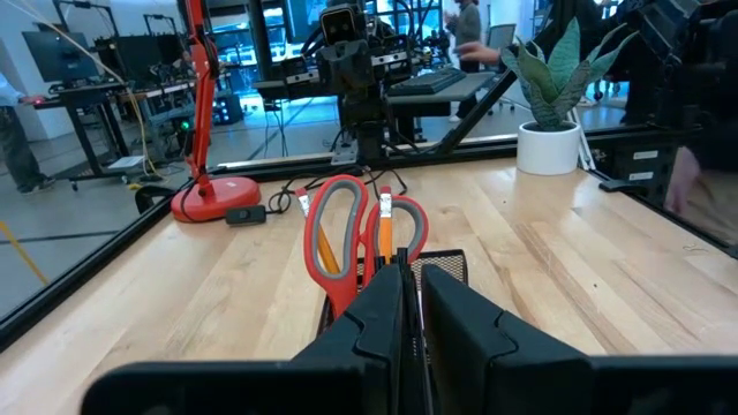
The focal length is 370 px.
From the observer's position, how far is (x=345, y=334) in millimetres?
65

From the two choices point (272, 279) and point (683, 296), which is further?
point (272, 279)

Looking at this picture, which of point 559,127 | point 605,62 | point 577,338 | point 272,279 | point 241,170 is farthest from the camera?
point 241,170

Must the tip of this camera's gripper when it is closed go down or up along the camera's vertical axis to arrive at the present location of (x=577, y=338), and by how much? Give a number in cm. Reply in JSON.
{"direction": "down", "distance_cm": 8.3}

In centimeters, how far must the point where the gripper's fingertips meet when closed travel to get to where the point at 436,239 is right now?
36.9

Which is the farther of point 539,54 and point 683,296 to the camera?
point 539,54

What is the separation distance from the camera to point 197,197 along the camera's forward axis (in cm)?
61.3

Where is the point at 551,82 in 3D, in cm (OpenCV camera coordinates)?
(27.7, -20.0, 57.1)

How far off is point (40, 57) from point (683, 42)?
4.770m

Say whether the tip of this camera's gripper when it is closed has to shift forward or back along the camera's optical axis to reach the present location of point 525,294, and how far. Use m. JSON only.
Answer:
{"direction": "forward", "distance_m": 0.247}

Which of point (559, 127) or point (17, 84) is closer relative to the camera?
point (559, 127)

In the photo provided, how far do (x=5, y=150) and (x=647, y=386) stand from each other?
518.1 centimetres

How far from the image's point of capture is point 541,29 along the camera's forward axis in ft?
2.141

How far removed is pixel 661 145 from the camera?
715mm

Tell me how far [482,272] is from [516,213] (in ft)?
0.501

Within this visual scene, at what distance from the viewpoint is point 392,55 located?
517mm

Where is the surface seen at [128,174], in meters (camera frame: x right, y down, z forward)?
(-2.557, -0.392, 3.891)

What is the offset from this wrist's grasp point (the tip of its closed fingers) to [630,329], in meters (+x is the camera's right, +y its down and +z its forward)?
(0.201, 0.077, 0.192)

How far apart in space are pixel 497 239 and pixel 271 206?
1.195ft

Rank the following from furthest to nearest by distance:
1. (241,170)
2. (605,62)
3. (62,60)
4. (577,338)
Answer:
1. (62,60)
2. (241,170)
3. (605,62)
4. (577,338)

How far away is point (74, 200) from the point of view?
354.2 cm

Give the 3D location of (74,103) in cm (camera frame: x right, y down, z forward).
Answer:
(-289.5, -105.8, 359.2)

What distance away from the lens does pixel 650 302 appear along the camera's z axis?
326 millimetres

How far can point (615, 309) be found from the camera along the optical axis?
324mm

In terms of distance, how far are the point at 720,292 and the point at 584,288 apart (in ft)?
0.361

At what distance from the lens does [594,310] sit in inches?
12.80

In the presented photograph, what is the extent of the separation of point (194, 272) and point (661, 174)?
852mm
